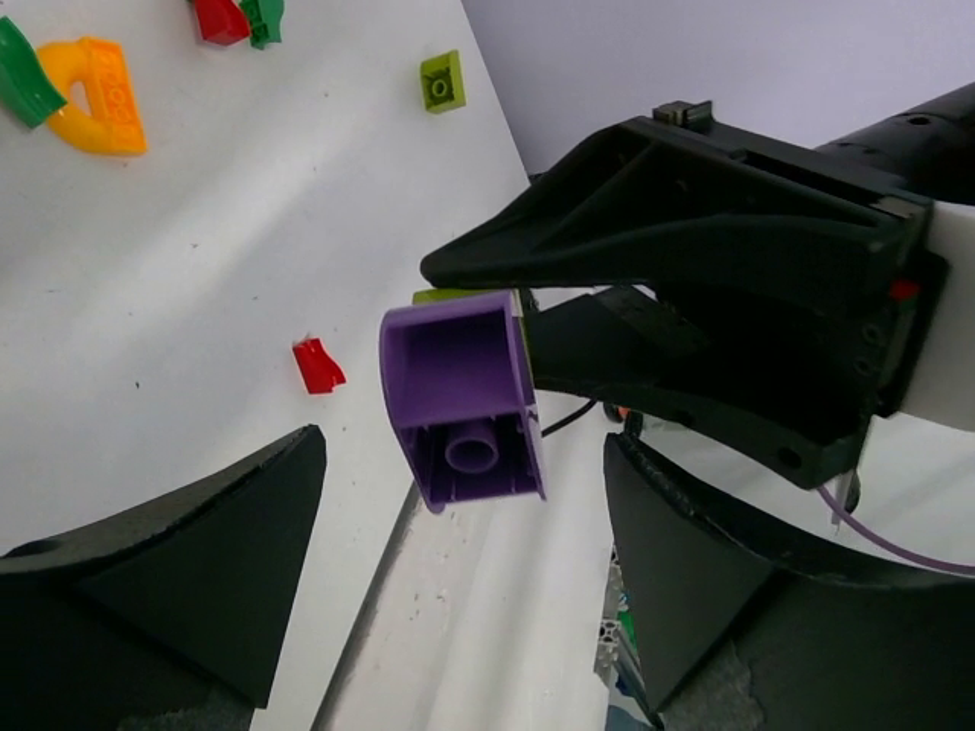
TCP advance needed to reach the small red brick near <317, 367> = 0.15 m
the small red brick near <317, 367> left or right of hand = left
